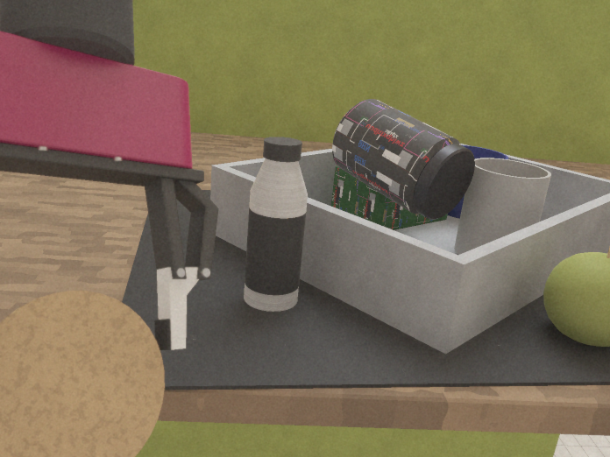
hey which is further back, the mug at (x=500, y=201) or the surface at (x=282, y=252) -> The mug at (x=500, y=201)
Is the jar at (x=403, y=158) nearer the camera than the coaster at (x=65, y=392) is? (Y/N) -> N
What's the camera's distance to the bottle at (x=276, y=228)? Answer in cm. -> ~46.5 centimeters
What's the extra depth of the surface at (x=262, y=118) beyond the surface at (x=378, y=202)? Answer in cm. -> ~46.4 centimeters
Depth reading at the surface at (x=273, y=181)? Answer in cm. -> ~45.8 centimeters
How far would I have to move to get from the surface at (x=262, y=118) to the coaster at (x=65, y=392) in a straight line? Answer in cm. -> ~91.8 centimeters
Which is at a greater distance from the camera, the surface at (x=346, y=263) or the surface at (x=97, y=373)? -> The surface at (x=346, y=263)
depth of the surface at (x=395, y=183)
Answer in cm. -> ~57.9 centimeters
